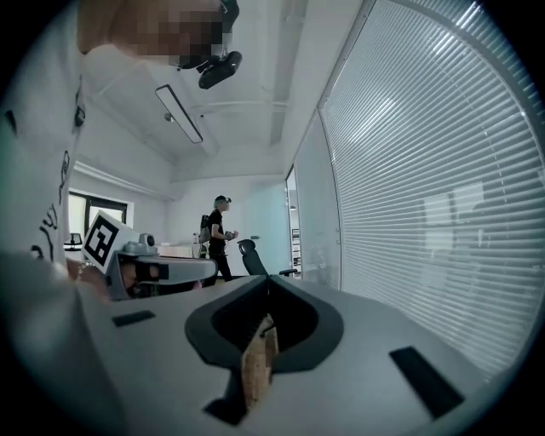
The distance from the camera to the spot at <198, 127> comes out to 2.1 meters.
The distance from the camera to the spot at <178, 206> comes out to 2.9 meters.
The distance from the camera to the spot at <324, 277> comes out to 1.2 meters.
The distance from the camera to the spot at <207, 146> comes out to 2.7 meters.
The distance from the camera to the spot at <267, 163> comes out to 3.2 meters.
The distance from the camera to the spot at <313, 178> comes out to 1.4 meters.
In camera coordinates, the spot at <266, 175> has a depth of 3.2 meters.
